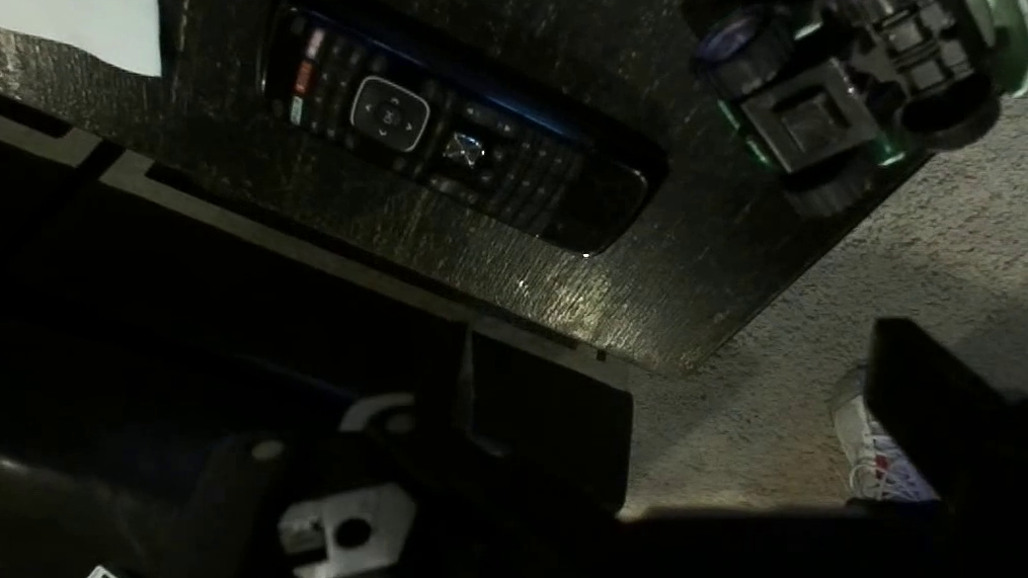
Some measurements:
Input: If I tell someone to run a cable straight from the camera to one object, which needs more cable, the shoe or the dark remote?
Output: the shoe
Input: Does a tool sliding straight from the shoe to the dark remote move toward the image's left edge?
Output: yes
Input: If a robot misplaced the toy car onto the dark remote's location, which direction in the image fixes it, left or right?
Output: right
Input: Using a camera frame where z increases straight out from the lens, is the z value of the shoe smaller than that of the dark remote?
Output: no
Input: Could the gripper sweep through the whole right half of the photo and hit the toy car?
Output: yes
Input: Compared with the spot now at the image centre, does the shoe slip out of the picture later or earlier when the camera turns left?
Output: earlier
